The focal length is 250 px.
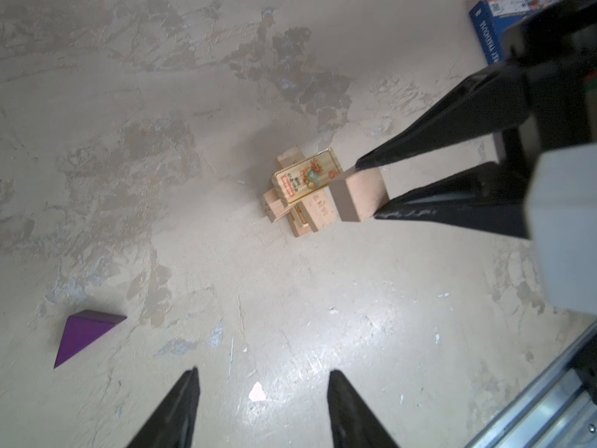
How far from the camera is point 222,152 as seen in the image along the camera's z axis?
0.942ft

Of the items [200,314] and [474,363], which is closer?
[200,314]

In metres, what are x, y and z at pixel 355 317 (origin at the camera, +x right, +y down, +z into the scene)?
(0.063, 0.101, 0.309)

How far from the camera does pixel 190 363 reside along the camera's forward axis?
9.78 inches

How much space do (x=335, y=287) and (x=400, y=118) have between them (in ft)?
0.78

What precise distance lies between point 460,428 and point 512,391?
0.280 feet

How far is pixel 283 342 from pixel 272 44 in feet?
1.15

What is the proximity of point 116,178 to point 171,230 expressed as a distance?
0.262 ft

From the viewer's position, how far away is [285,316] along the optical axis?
0.933 feet

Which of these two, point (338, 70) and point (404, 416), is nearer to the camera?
point (404, 416)

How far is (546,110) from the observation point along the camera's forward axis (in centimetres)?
11.3

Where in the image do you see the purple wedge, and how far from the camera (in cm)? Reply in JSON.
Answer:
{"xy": [86, 337], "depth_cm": 19.9}

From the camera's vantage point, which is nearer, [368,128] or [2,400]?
[2,400]

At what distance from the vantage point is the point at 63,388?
0.695 feet

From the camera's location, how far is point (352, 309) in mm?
310

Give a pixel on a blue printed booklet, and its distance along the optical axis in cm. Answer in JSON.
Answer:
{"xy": [490, 31], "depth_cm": 42.0}

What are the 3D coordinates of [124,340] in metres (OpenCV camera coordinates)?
(-0.174, 0.109, 0.232)

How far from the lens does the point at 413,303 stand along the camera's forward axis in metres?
0.34

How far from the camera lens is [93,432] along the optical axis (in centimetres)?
21.5

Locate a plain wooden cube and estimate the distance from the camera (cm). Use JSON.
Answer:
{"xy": [359, 196], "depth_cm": 16.6}
